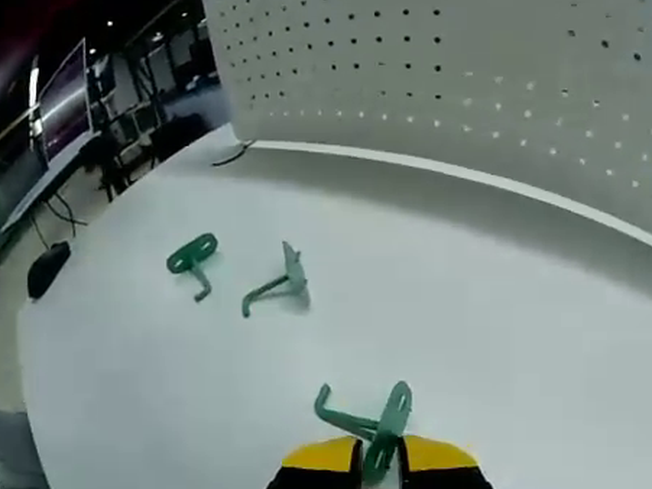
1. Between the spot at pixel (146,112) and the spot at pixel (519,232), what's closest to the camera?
The spot at pixel (519,232)
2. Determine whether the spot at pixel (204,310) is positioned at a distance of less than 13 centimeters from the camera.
No
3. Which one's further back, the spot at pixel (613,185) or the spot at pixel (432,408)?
The spot at pixel (613,185)
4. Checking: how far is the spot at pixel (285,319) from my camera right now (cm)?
17 centimeters
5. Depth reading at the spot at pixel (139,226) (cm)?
32 centimeters
